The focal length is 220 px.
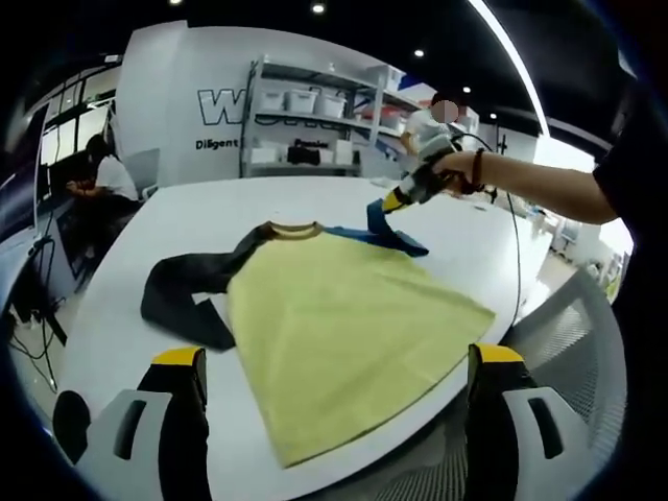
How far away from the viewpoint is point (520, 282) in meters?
0.42

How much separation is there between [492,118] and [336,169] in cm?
470.6

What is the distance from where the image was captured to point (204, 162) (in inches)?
83.07

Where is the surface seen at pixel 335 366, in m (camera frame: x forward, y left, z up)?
(0.213, 0.004, -0.124)

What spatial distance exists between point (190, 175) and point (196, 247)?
7.836 feet

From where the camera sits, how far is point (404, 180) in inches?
14.41

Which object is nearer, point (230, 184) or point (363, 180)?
point (230, 184)

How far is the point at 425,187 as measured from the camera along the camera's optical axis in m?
0.35

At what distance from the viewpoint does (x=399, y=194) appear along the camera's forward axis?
382mm

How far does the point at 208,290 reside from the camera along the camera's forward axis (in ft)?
0.94

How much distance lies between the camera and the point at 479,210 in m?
1.19

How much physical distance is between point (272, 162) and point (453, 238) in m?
1.96

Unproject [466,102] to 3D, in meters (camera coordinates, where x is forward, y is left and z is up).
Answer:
(3.761, -3.037, 3.529)

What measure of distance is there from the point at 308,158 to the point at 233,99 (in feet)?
4.05

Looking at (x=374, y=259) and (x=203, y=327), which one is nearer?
(x=203, y=327)

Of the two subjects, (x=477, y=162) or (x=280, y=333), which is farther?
(x=477, y=162)

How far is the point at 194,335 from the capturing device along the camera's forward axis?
0.678 ft

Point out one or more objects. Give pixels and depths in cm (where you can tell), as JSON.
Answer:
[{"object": "brown collar", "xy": [293, 229], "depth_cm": 50.3}, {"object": "seated person", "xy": [104, 172]}, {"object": "yellow shirt", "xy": [334, 318], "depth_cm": 28.0}, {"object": "white table", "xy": [219, 204], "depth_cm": 64.1}]
